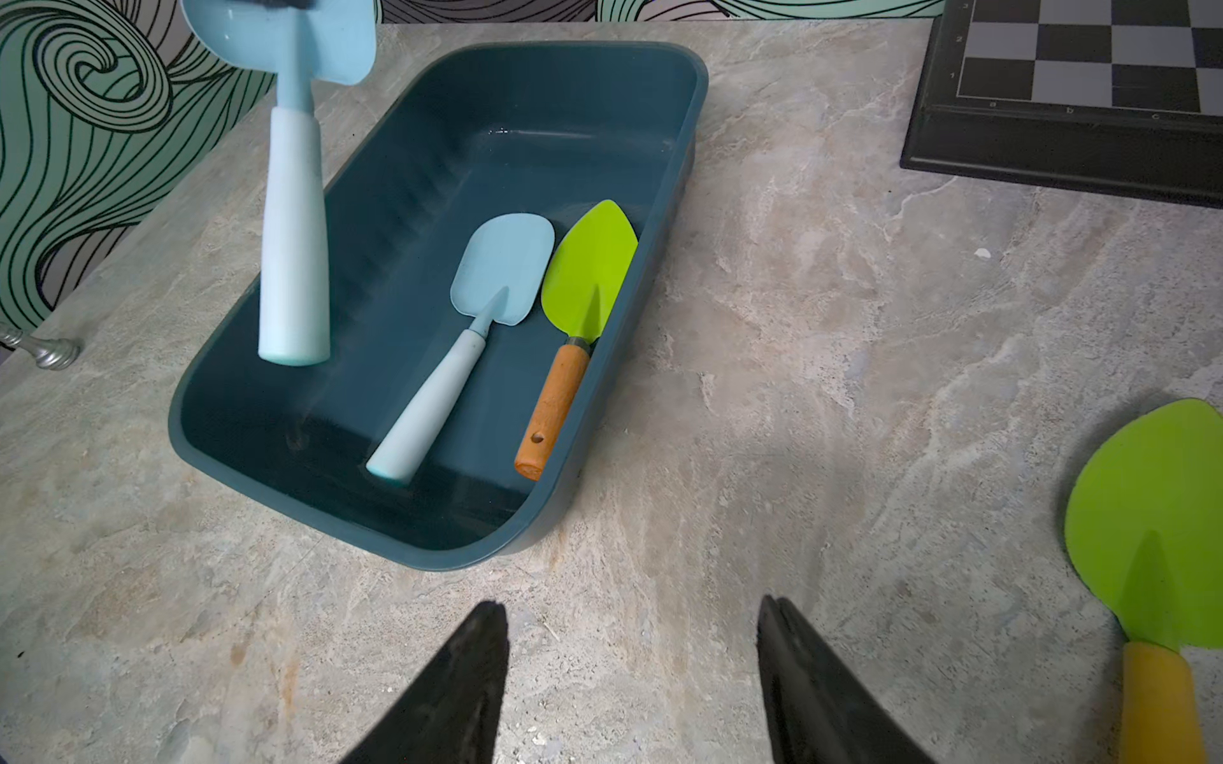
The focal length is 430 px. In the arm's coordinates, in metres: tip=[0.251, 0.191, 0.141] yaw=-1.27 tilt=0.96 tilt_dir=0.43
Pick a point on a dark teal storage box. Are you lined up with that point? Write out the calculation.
Dark teal storage box: pixel (503, 132)
Where the gripper would land if lowered vertically: (667, 623)
Offset right in the picture ≈ -0.136 m
Offset up in the picture ≈ 0.375 m
Picture right, in the arm's axes = (cos(yaw), sin(yaw)) = (cos(-1.27), sin(-1.27)) = (0.296, -0.955)
Picture up, in the arm's axes = (-sin(yaw), cos(yaw)) = (0.955, 0.296)
Move = offset right · picture right + offset up · picture up = -0.136 · (0.296, -0.955) + 0.375 · (0.955, 0.296) = (0.318, 0.241) m
Goal = tip + move = (0.251, 0.191) + (0.318, 0.241) = (0.569, 0.432) m
Distance to move = √(0.318² + 0.241²) = 0.399 m
Lined up (within 0.02 m)? 0.399 ≥ 0.02, so no
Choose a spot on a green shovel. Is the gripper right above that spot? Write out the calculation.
Green shovel: pixel (589, 265)
Where the gripper would land if lowered vertically: (667, 623)
Offset right in the picture ≈ -0.043 m
Offset up in the picture ≈ 0.205 m
Picture right, in the arm's axes = (cos(yaw), sin(yaw)) = (cos(-1.27), sin(-1.27)) = (0.296, -0.955)
Picture up, in the arm's axes = (-sin(yaw), cos(yaw)) = (0.955, 0.296)
Move = offset right · picture right + offset up · picture up = -0.043 · (0.296, -0.955) + 0.205 · (0.955, 0.296) = (0.183, 0.102) m
Goal = tip + move = (0.251, 0.191) + (0.183, 0.102) = (0.434, 0.293) m
Distance to move = √(0.183² + 0.102²) = 0.210 m
Lined up (within 0.02 m)? 0.210 ≥ 0.02, so no
